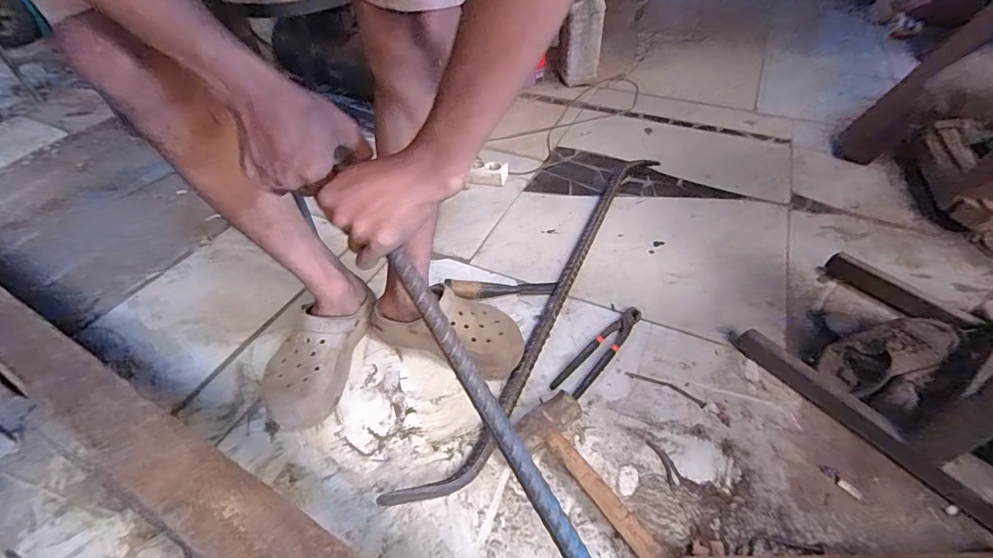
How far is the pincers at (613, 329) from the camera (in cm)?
74.3
